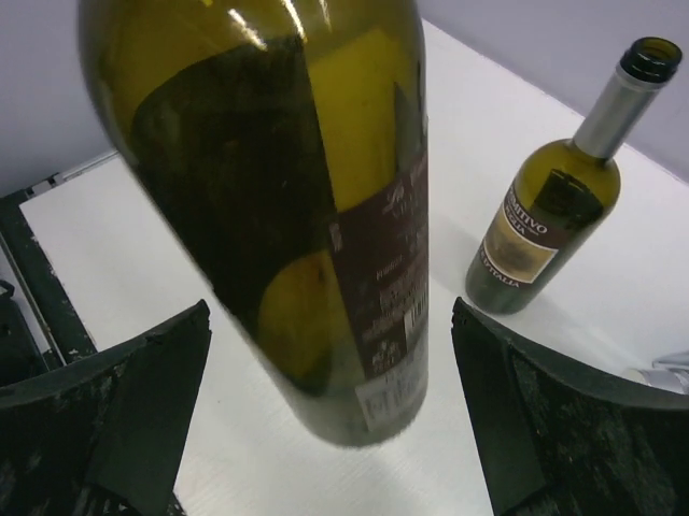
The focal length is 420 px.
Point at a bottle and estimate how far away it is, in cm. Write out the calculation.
Pixel: (563, 192)
Opposite edges: (542, 146), (613, 208)
Size in pixels = sqrt((613 - 542)**2 + (208 - 146)**2) = 94 px
Real size ~ 6.8 cm
Depth = focal length * real size / size in pixels = 420 * 6.8 / 94 = 30.4 cm
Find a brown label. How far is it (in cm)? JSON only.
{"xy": [379, 237], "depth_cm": 9.0}
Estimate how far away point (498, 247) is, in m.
0.377
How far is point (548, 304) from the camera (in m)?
0.468
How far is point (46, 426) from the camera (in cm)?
7.0
